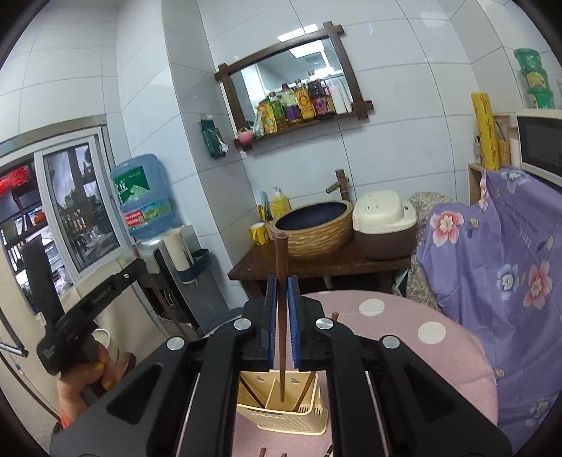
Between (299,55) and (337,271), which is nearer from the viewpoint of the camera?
(337,271)

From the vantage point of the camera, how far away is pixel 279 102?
96.7 centimetres

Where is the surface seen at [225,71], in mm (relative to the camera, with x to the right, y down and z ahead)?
(-330, -908, 998)

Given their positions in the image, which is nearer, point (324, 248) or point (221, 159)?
point (324, 248)

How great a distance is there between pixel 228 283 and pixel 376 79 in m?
1.309

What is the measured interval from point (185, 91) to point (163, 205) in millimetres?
569

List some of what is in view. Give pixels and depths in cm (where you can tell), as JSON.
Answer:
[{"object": "cream utensil holder", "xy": [281, 404]}, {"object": "basin", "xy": [313, 225]}, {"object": "purple floral cloth", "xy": [509, 264]}, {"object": "rice cooker", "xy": [383, 221], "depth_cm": 62.7}, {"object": "round pink dotted table", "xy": [422, 338], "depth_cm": 36.2}]

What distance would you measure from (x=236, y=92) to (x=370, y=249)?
109.3 cm

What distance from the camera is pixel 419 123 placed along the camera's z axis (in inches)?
32.63

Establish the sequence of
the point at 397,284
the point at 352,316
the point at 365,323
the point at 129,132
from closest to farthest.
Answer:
the point at 365,323 → the point at 352,316 → the point at 397,284 → the point at 129,132

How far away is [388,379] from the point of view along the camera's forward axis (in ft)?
0.160

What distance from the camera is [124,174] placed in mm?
741

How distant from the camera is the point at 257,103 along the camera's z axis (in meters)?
1.077

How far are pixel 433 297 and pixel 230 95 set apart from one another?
1.390 m

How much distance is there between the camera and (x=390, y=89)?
811mm

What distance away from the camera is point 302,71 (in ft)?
3.033

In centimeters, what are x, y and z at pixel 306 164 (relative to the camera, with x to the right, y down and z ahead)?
(13.5, -33.4, 112.0)

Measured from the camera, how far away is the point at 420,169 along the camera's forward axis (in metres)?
0.920
